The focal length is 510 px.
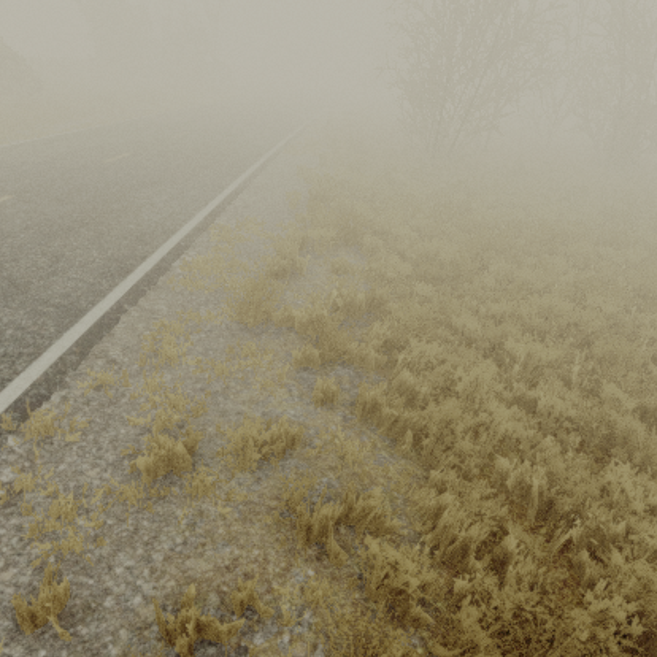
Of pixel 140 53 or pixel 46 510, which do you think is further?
pixel 140 53

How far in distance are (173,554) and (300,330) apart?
3593mm

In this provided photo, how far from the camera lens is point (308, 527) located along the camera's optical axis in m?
3.73

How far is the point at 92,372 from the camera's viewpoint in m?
5.31

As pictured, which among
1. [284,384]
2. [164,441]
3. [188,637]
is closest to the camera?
[188,637]

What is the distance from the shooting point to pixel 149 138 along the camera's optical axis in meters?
17.9

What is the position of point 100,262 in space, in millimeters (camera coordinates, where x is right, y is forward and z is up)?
(-3492, 7696, 1004)

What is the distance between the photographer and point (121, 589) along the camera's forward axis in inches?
131

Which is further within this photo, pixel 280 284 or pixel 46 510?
pixel 280 284

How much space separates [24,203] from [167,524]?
329 inches

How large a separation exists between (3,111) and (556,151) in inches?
1018

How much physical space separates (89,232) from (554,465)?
7.97 meters

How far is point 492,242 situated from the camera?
10815 millimetres

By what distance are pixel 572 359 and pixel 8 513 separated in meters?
6.59

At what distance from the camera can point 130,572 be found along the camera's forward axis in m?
3.44

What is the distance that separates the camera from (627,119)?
24.2 meters

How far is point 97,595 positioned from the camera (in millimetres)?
3265

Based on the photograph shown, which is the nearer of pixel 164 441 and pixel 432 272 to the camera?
pixel 164 441

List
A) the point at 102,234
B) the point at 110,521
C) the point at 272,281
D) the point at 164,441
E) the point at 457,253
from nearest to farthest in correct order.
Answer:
1. the point at 110,521
2. the point at 164,441
3. the point at 272,281
4. the point at 102,234
5. the point at 457,253

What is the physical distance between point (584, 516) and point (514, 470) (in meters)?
0.65

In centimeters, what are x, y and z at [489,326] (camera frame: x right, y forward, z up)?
(216, 691, 3)

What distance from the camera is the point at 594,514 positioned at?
4.24 meters

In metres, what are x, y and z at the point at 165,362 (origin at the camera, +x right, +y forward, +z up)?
(-1.88, 5.81, -0.40)
